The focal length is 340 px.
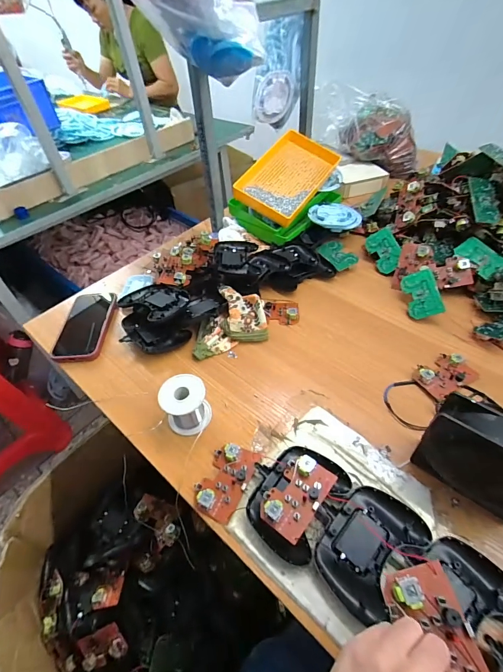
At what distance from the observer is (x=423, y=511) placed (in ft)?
1.320

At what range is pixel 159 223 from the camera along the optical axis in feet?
5.378

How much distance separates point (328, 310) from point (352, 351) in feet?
0.332

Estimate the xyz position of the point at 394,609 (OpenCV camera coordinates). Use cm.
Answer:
(11.2, 21.5, 26.7)

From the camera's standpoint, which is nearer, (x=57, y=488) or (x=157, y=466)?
(x=157, y=466)

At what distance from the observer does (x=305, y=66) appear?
769 mm

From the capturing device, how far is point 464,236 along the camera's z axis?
2.176 ft

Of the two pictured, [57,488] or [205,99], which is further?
[57,488]

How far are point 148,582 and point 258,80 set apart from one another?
1.021m

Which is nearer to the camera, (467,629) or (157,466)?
(467,629)

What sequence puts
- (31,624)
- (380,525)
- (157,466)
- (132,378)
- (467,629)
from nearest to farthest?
1. (467,629)
2. (380,525)
3. (157,466)
4. (132,378)
5. (31,624)

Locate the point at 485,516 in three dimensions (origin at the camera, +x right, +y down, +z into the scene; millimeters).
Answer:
(273, 210, 397)

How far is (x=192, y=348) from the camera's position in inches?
23.43

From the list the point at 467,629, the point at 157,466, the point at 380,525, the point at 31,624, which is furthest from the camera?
the point at 31,624

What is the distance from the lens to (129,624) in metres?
0.583

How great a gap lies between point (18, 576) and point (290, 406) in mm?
612

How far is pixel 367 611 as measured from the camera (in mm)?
338

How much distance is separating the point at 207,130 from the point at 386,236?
41.4cm

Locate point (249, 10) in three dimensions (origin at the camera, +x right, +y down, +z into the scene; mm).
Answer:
(-3, -431, 451)

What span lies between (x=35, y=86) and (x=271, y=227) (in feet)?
3.350

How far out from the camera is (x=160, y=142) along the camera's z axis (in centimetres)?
117.3

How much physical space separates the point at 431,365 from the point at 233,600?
557mm

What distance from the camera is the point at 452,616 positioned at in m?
0.264
